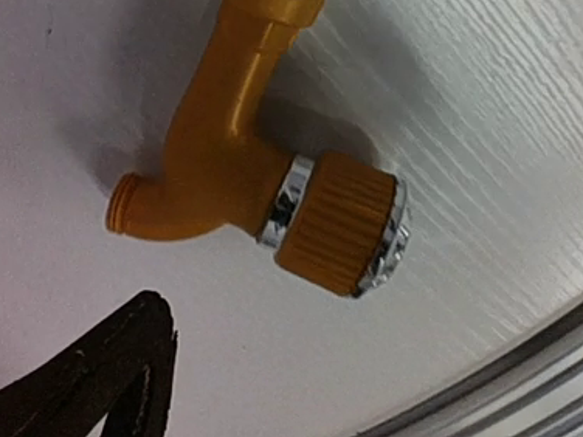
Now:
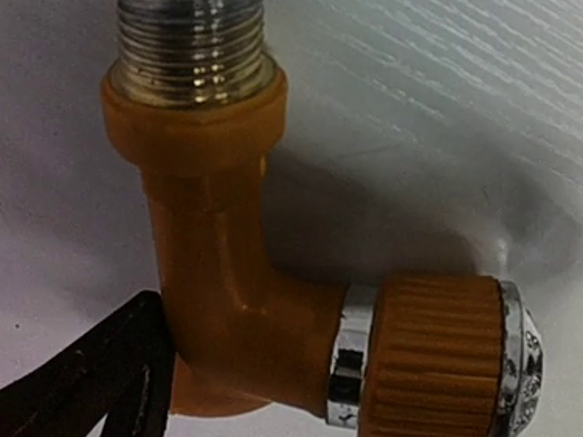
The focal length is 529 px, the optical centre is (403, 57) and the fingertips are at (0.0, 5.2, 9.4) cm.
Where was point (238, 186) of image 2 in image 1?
[278, 42]
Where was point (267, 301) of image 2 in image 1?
[248, 134]
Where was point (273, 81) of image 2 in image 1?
out of view
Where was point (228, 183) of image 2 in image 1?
[276, 36]
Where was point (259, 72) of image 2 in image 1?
out of view
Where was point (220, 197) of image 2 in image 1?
[267, 43]
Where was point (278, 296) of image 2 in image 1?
[255, 135]
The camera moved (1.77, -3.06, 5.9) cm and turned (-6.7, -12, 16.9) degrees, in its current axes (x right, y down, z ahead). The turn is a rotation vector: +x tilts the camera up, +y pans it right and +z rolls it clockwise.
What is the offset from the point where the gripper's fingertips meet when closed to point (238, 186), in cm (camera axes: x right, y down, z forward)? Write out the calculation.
In image 1: (278, 42)
Lens distortion: large, but it mostly cancels out here
Without the rotation = (278, 42) rotated by (6.7, 12, -16.9) degrees = (381, 2)
Parallax in y = 2 - 186 = -184 px
Pixels from centre = 2 - 57 = -55 px
Depth = (focal length * move down - pixels from centre * move ahead) / parallax = (529 * (-3.06) - (-55) * 5.9) / (-184) = (-1618.74 - (-324.5)) / (-184) = -1294.24 / (-184) = 7.0 cm
Right of the camera = (x - centre x) * depth / focal length = (238 - 403) * 7.0 / 529 = -2.2 cm
Down from the camera = (y - centre y) * depth / focal length = (186 - 57) * 7.0 / 529 = 1.7 cm
Offset = (right, down, depth) - fingertips = (-2.2, 1.7, 7.0) - (0.0, 5.2, 9.4) = (-2.2, -3.5, -2.4) cm
If I closed now, would that point be between the fingertips? no
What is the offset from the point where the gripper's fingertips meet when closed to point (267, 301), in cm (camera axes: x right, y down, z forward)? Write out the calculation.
In image 1: (248, 134)
Lens distortion: too large to triangulate
Depth: about 8.5 cm
Right of the camera: about -2.4 cm
Down from the camera: about 4.4 cm
Offset = (right, down, depth) - fingertips = (-2.4, 4.4, 8.5) - (0.0, 5.2, 9.4) = (-2.4, -0.8, -0.9) cm
If I closed now, would that point be between the fingertips? maybe
